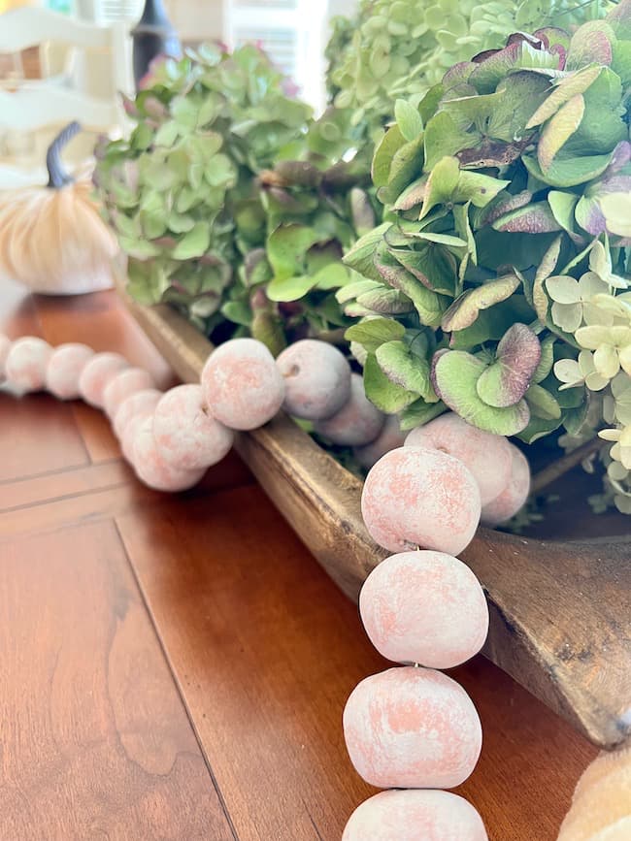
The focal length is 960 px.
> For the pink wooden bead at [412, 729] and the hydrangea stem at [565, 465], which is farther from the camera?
The hydrangea stem is farther.
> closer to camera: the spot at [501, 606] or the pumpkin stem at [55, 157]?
It looks like the spot at [501, 606] is nearer.
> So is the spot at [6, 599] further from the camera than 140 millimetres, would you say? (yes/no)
yes
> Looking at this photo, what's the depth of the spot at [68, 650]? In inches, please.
Close to 11.5 inches.
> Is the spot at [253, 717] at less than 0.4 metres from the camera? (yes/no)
yes
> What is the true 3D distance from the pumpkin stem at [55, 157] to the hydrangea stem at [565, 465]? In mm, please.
It comes to 375 millimetres.
